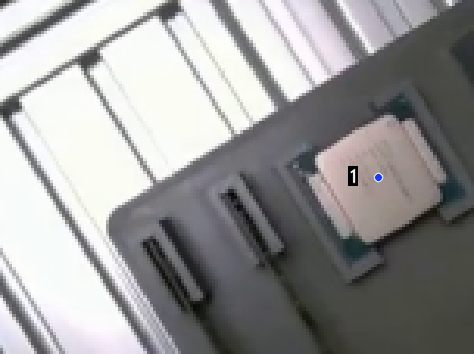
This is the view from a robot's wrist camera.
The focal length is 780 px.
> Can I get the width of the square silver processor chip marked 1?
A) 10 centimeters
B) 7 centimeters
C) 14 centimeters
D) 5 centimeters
D
